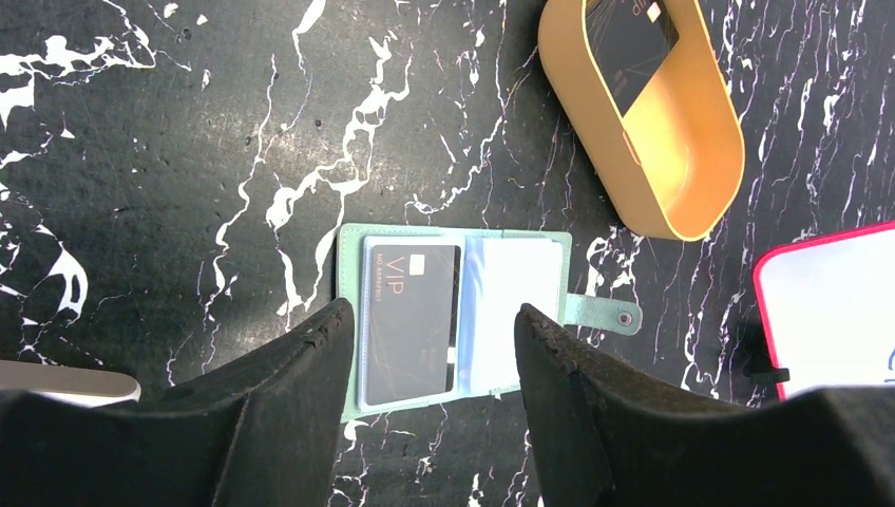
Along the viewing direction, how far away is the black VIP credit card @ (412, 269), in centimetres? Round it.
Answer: Roughly 24 centimetres from the viewpoint.
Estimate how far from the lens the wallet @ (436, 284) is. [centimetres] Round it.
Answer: Approximately 25 centimetres.
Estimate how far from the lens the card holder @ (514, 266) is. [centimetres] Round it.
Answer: About 28 centimetres.
